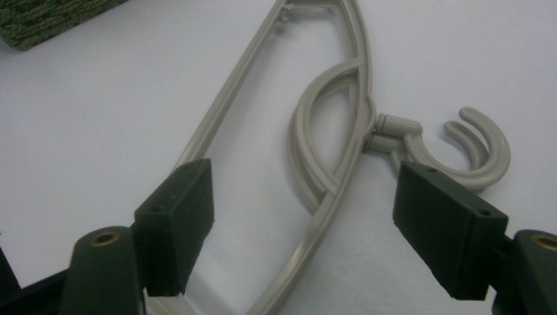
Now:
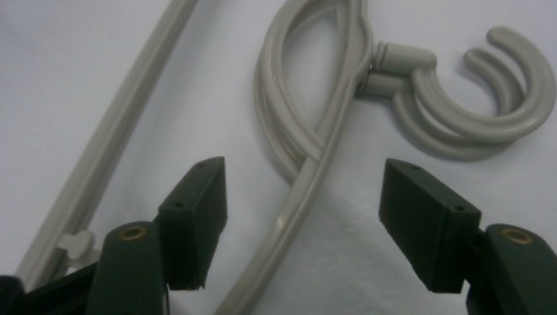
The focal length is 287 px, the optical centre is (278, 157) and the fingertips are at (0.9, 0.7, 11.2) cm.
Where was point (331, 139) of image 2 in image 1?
[345, 180]
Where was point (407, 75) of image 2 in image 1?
[401, 138]
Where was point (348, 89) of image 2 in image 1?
[358, 145]
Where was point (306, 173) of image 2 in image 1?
[326, 205]
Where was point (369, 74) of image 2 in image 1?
[373, 135]
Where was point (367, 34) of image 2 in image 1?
[371, 107]
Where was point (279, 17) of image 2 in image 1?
[307, 91]
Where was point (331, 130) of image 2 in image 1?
[345, 173]
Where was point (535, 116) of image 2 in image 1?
[496, 171]
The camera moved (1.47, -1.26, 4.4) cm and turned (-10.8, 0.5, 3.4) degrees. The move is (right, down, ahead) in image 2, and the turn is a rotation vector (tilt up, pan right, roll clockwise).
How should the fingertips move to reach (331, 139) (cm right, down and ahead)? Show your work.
Same point in image 1: (345, 180)
Lens distortion: small
With the camera's turn undone = (345, 180) rotated by (10.8, -0.5, -3.4) degrees = (342, 122)
Disparity in y = 122 − 139 = -17 px
Pixels from centre = 122 − 157 = -35 px
Depth = (focal length × move down − pixels from centre × move ahead) ÷ disparity = (287 × (-1.26) − (-35) × 4.4) ÷ (-17) = (-361.62 − (-154)) ÷ (-17) = -207.62 ÷ (-17) = 12.2 cm
Right of the camera = (x − centre x) × depth ÷ focal length = (331 − 278) × 12.2 ÷ 287 = 2.3 cm
Down from the camera = (y − centre y) × depth ÷ focal length = (139 − 157) × 12.2 ÷ 287 = -0.8 cm
From the fingertips = (right, down, depth) − fingertips = (2.3, -0.8, 12.2) − (0.9, 0.7, 11.2) = (1.4, -1.5, 1.0) cm
Between the fingers? maybe
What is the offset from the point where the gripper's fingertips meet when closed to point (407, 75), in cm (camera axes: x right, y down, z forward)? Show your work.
Same point in image 1: (401, 138)
Lens distortion: small
With the camera's turn undone = (401, 138) rotated by (10.8, -0.5, -3.4) degrees = (399, 75)
Disparity in x = 399 − 407 = -8 px, too small to triangulate
Depth by eye ≈ 13.8 cm
Right of the camera = (x − centre x) × depth ÷ focal length = (407 − 278) × 13.8 ÷ 287 = 6.2 cm
Down from the camera = (y − centre y) × depth ÷ focal length = (75 − 157) × 13.8 ÷ 287 = -3.9 cm
From the fingertips = (right, down, depth) − fingertips = (6.2, -3.9, 13.8) − (0.9, 0.7, 11.2) = (5.3, -4.6, 2.6) cm
Between the fingers? no
